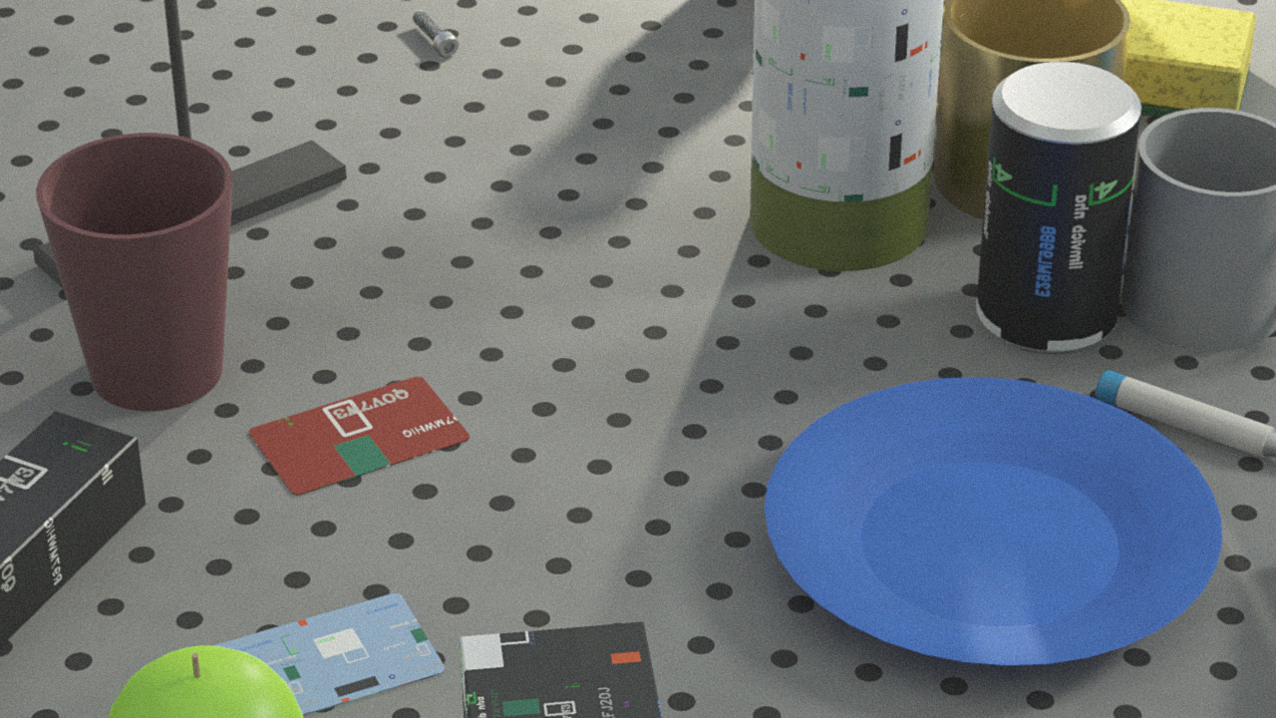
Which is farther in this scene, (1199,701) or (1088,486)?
(1088,486)

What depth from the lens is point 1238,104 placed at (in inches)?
60.88

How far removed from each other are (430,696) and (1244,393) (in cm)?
41.2

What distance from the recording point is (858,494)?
1.300 metres

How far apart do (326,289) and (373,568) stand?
0.688 feet

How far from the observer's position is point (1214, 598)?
4.115 feet

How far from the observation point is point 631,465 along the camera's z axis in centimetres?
132.8

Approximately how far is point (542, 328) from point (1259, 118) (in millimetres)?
347

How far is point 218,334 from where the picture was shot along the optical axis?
4.459 feet

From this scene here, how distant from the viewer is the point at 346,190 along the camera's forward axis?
1.507 metres

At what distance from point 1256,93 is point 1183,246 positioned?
0.803 feet

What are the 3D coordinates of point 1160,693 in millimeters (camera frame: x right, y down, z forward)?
(210, 134, 1207)

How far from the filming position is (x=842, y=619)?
1214 millimetres

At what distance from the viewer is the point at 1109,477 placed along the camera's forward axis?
130.5 centimetres

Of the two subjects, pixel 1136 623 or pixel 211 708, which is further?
pixel 1136 623

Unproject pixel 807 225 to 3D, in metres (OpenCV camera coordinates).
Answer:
(0.081, -0.064, 1.438)

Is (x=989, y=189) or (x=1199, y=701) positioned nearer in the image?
(x=1199, y=701)
